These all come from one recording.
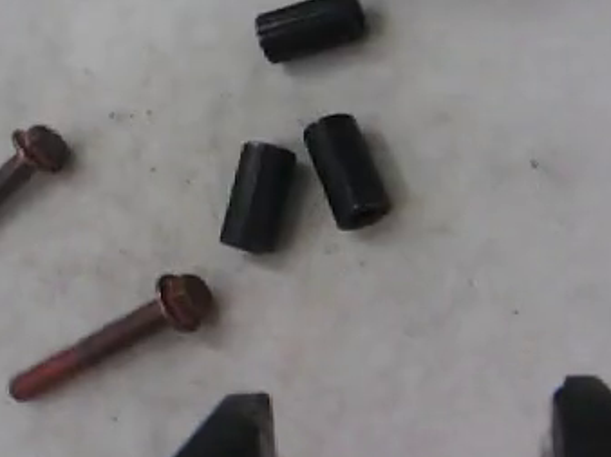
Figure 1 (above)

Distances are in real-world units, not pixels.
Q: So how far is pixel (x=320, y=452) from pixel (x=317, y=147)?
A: It's about 0.094 m.
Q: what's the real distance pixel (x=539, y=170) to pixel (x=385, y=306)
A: Estimated: 0.062 m.
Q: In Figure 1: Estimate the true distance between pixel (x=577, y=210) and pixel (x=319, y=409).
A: Looks like 0.097 m.
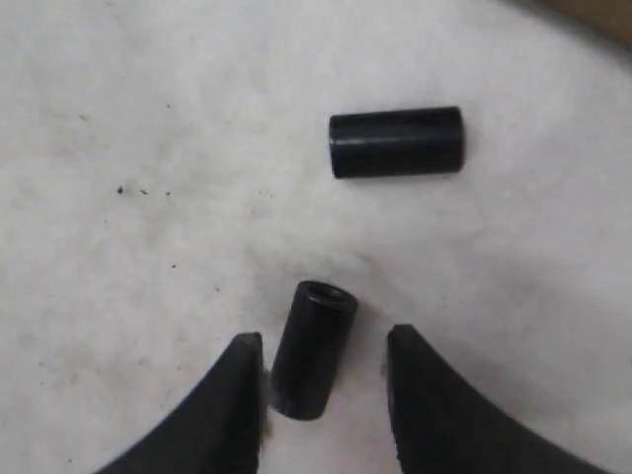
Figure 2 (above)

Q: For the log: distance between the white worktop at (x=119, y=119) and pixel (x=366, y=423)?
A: I get 0.112 m.
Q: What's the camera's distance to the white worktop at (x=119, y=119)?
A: Roughly 0.135 m.
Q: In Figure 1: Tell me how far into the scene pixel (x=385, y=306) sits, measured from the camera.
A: About 0.271 m from the camera.
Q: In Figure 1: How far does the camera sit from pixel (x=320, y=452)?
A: The camera is 0.267 m from pixel (x=320, y=452).
